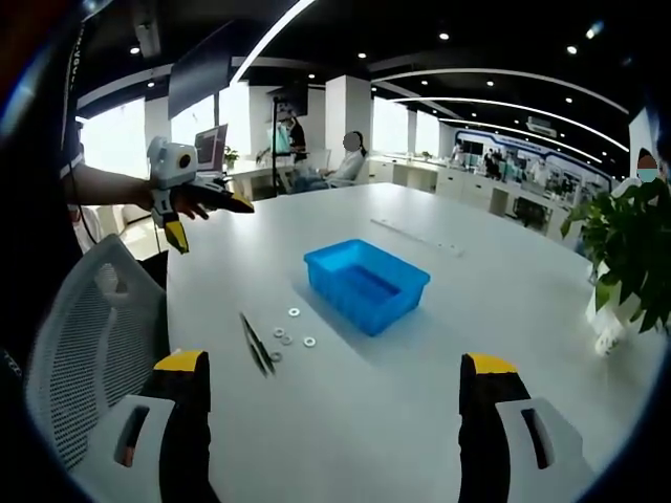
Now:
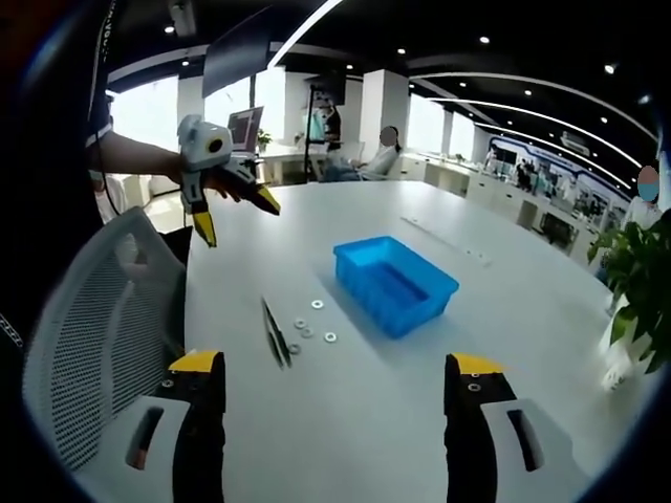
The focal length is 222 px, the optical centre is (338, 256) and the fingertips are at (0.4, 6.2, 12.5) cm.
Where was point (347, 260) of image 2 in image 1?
[318, 266]
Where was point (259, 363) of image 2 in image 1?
[243, 372]
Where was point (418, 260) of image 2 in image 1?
[388, 258]
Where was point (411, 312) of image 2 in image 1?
[385, 308]
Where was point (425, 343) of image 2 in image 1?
[402, 337]
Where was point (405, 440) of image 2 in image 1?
[393, 432]
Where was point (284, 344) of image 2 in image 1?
[265, 353]
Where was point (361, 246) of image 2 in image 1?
[331, 252]
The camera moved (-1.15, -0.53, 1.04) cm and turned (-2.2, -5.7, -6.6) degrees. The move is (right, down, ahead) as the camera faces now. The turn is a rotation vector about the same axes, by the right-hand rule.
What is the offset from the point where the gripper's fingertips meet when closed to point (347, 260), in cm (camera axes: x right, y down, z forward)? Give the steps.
Same point in image 1: (318, 266)
Lens distortion: small
Without the rotation = (318, 266) rotated by (2.2, 5.7, 6.6) degrees = (340, 256)
Parallax in x = 340 − 347 = -7 px, too small to triangulate
Estimated depth ≈ 31.9 cm
Right of the camera = (x − centre x) × depth / focal length = (347 − 338) × 31.9 / 222 = 1.3 cm
Down from the camera = (y − centre y) × depth / focal length = (260 − 256) × 31.9 / 222 = 0.6 cm
From the fingertips = (right, down, depth) − fingertips = (1.3, 0.6, 31.9) − (0.4, 6.2, 12.5) = (0.9, -5.6, 19.4) cm
Would the fingertips close on that exact spot? no
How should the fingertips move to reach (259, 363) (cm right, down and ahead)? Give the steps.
Same point in image 1: (243, 372)
Lens distortion: too large to triangulate
Estimated depth ≈ 21.5 cm
Right of the camera ≈ -8.7 cm
Down from the camera ≈ 11.8 cm
From the fingertips = (right, down, depth) − fingertips = (-8.7, 11.8, 21.5) − (0.4, 6.2, 12.5) = (-9.1, 5.6, 9.0) cm
Would the fingertips close on that exact spot? no
